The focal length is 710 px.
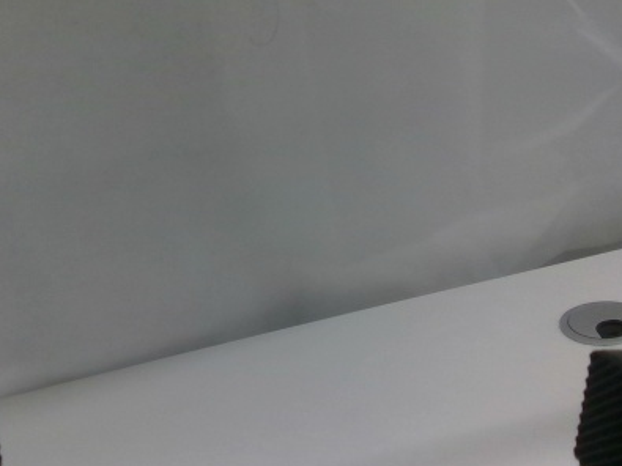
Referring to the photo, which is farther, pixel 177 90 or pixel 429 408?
pixel 177 90

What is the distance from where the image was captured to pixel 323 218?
0.612m

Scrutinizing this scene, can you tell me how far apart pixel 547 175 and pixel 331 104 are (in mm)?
207

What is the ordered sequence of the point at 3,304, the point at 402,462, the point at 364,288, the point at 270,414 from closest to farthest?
the point at 402,462, the point at 270,414, the point at 3,304, the point at 364,288

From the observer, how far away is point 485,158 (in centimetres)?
62.5

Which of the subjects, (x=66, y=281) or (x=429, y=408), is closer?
(x=429, y=408)

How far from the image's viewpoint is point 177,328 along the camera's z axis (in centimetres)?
62.2

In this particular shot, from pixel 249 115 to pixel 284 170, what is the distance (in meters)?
0.055

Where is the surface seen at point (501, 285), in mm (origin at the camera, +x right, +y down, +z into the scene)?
(157, 44, 607)

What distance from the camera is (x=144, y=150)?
0.562m

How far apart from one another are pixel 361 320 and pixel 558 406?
0.185 meters

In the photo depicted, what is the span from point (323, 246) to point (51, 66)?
26.7 centimetres

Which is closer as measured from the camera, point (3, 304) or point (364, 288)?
point (3, 304)

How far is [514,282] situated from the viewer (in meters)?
0.608

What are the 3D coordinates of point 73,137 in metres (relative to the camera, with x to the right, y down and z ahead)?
(-0.187, -0.075, 0.548)

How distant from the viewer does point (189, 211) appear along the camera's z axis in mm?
587

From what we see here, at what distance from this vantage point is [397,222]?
2.058ft

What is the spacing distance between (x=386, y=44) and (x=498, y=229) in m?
0.197

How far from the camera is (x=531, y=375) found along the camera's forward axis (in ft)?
1.597

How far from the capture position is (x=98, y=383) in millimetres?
595

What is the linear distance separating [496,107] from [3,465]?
482 mm

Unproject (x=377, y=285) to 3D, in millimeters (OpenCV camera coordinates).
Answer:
(59, 47, 645)

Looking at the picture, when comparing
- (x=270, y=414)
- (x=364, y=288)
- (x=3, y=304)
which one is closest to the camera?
(x=270, y=414)
